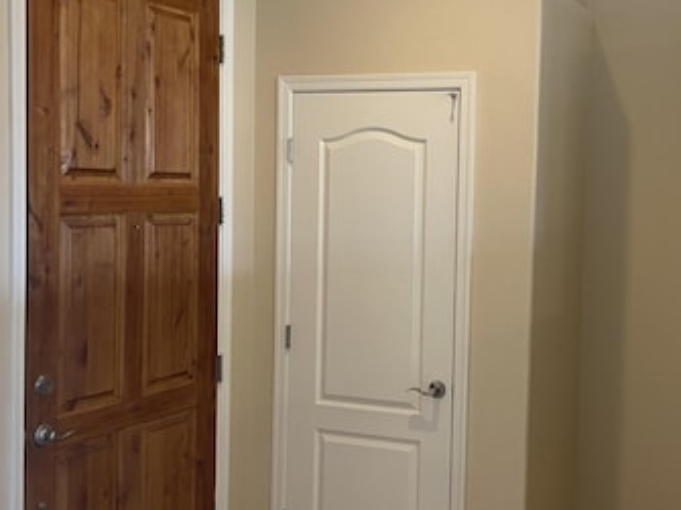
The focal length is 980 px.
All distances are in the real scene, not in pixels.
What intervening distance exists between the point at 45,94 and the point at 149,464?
1.26 m

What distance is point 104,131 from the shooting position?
3.08 meters

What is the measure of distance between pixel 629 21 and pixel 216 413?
2.17m

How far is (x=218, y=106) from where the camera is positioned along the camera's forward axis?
3.56 metres

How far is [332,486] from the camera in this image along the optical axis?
3.75 meters

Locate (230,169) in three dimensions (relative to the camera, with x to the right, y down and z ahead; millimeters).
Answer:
(-394, -312, 3638)

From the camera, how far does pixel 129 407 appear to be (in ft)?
10.7

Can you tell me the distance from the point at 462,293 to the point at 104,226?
3.99 ft

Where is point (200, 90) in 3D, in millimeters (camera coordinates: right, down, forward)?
(-480, -571, 3464)

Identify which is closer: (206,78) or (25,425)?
(25,425)

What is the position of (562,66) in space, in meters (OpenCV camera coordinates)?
(0.80, -0.69, 3.48)

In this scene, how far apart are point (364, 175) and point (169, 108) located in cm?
73

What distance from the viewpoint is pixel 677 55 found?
143 inches

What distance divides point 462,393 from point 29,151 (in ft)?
5.37

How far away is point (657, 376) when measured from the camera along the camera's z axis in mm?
3746

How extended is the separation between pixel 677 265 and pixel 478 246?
0.87 metres

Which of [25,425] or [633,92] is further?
[633,92]

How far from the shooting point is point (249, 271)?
12.4 ft

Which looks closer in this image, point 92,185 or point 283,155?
point 92,185

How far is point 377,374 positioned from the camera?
363 cm

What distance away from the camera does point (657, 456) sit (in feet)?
12.4
